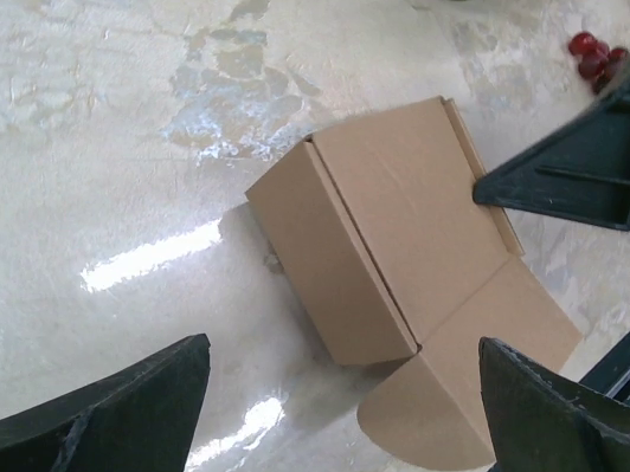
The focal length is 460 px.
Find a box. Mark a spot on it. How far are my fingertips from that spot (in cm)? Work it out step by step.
Where the fingertips would meet: pixel (342, 347), depth ~ 14.8 cm
Box: pixel (403, 270), depth ~ 20.5 cm
Forward = object depth - fingertip depth = 20.5 - 14.8 = 5.7 cm
Right of the fingertips ~ 2.4 cm
Down from the fingertips ~ -2.5 cm
Distance = sqrt(forward**2 + right**2 + down**2) = sqrt(5.7**2 + 2.4**2 + (-2.5)**2) = 6.7 cm
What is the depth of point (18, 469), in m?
0.066
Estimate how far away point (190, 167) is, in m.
0.239
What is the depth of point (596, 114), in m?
0.223
